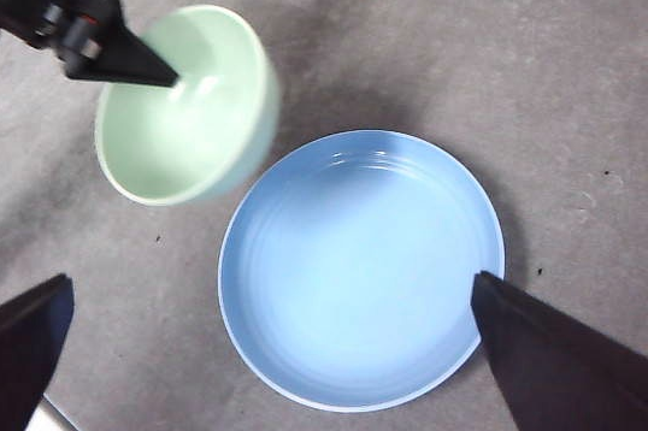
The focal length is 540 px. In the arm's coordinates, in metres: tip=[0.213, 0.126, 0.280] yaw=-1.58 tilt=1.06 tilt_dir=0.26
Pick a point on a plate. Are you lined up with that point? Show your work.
Plate: at (359, 269)
Going straight down, the gripper lands: below the image
Gap right in the image ≈ -0.044 m
Gap up in the image ≈ 0.117 m
Image right, in the arm's axes = (cos(yaw), sin(yaw)) = (cos(-1.58), sin(-1.58)) = (-0.009, -1.000)
Image up, in the arm's axes = (-sin(yaw), cos(yaw)) = (1.000, -0.009)
Move = gap right × image right + gap up × image up = -0.044 × (-0.009, -1.000) + 0.117 × (1.000, -0.009) = (0.117, 0.043) m
Target = tip + move = (0.213, 0.126) + (0.117, 0.043) = (0.330, 0.169) m
Distance to move = √(0.117² + 0.043²) = 0.125 m
Lined up (within 0.02 m)? 0.125 ≥ 0.02, so no
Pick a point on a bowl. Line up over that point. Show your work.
Bowl: at (184, 113)
Going straight down, the gripper lands: below the image
Gap right in the image ≈ -0.149 m
Gap up in the image ≈ 0.232 m
Image right, in the arm's axes = (cos(yaw), sin(yaw)) = (cos(-1.58), sin(-1.58)) = (-0.009, -1.000)
Image up, in the arm's axes = (-sin(yaw), cos(yaw)) = (1.000, -0.009)
Move = gap right × image right + gap up × image up = -0.149 × (-0.009, -1.000) + 0.232 × (1.000, -0.009) = (0.233, 0.147) m
Target = tip + move = (0.213, 0.126) + (0.233, 0.147) = (0.446, 0.273) m
Distance to move = √(0.233² + 0.147²) = 0.275 m
Lined up already (within 0.02 m)? 0.275 ≥ 0.02, so no
